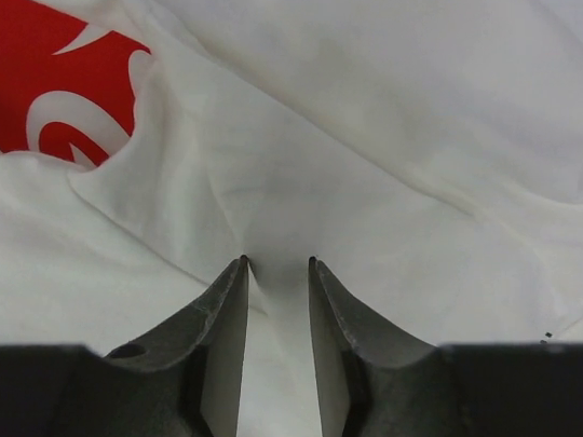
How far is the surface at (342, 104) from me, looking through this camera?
15.1 centimetres

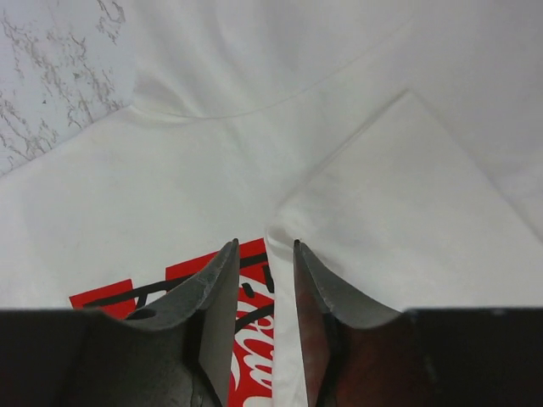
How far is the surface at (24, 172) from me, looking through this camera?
27.2 centimetres

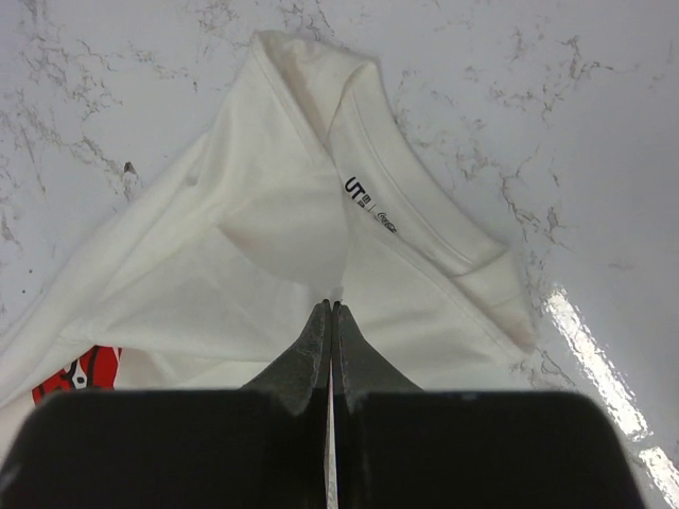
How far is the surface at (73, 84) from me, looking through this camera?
39.7 centimetres

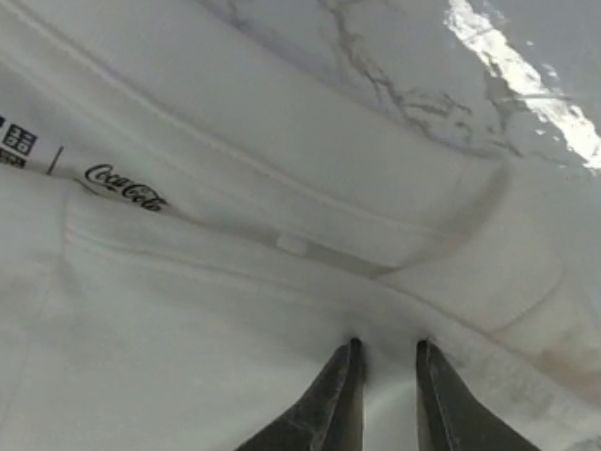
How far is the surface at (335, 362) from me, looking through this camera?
13.2 centimetres

